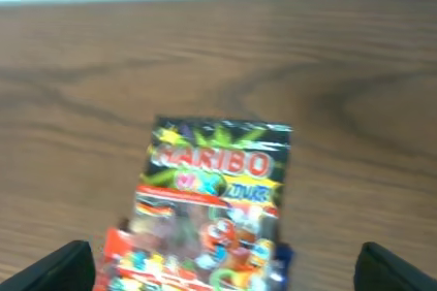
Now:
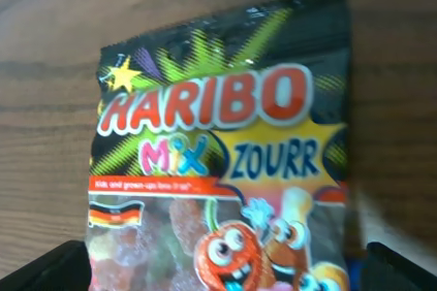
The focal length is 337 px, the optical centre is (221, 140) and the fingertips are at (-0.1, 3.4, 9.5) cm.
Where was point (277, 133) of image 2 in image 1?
[252, 181]
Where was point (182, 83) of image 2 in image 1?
[206, 147]
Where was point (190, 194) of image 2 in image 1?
[202, 202]
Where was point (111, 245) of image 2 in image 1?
[149, 224]
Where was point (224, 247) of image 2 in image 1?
[216, 229]
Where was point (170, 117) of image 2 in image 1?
[198, 163]
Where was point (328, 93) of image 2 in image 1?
[277, 168]
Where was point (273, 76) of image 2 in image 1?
[254, 156]
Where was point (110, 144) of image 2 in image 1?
[157, 170]
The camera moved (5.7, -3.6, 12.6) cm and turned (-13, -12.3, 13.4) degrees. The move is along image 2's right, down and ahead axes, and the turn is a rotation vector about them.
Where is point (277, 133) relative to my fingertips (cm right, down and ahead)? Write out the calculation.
Match in image 1: (252, 181)
Lens distortion: small
With the camera's turn undone = (252, 181) rotated by (13, 12.3, -13.4) degrees = (327, 87)
Parallax in x = 327 - 277 = 50 px
Pixels from centre = 327 - 221 = 106 px
Depth = (focal length * move right - pixels from centre * move ahead) / parallax = (337 * 5.7 - 106 * 12.6) / 50 = (1920.9 - 1335.6) / 50 = 585.3 / 50 = 11.7 cm
Right of the camera = (x - centre x) * depth / focal length = (277 - 221) * 11.7 / 337 = 1.9 cm
Down from the camera = (y - centre y) * depth / focal length = (133 - 140) * 11.7 / 337 = -0.2 cm
Offset = (right, down, depth) - fingertips = (1.9, -0.2, 11.7) - (-0.1, 3.4, 9.5) = (2.0, -3.6, 2.2) cm
Would the fingertips close on that exact spot? no
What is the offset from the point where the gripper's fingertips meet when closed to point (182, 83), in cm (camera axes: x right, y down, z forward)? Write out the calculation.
Match in image 1: (206, 147)
Lens distortion: small
With the camera's turn undone = (206, 147) rotated by (13, 12.3, -13.4) degrees = (272, 64)
Parallax in x = 272 - 182 = 90 px
Pixels from centre = 272 - 221 = 51 px
Depth = (focal length * move right - pixels from centre * move ahead) / parallax = (337 * 5.7 - 51 * 12.6) / 90 = (1920.9 - 642.6) / 90 = 1278.3 / 90 = 14.2 cm
Right of the camera = (x - centre x) * depth / focal length = (182 - 221) * 14.2 / 337 = -1.6 cm
Down from the camera = (y - centre y) * depth / focal length = (83 - 140) * 14.2 / 337 = -2.4 cm
Offset = (right, down, depth) - fingertips = (-1.6, -2.4, 14.2) - (-0.1, 3.4, 9.5) = (-1.5, -5.8, 4.7) cm
Would the fingertips close on that exact spot? no
